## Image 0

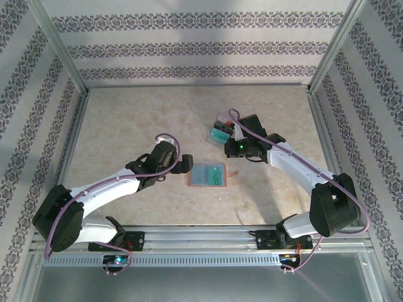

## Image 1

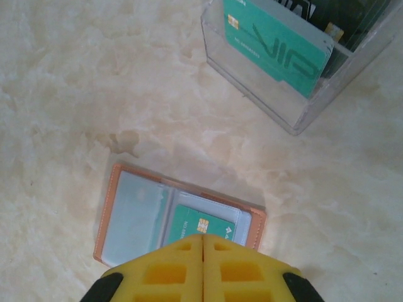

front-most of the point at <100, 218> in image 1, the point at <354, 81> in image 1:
The point at <354, 81> in image 1.
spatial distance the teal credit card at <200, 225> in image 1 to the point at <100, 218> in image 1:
0.118 meters.
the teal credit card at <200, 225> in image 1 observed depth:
0.208 meters.
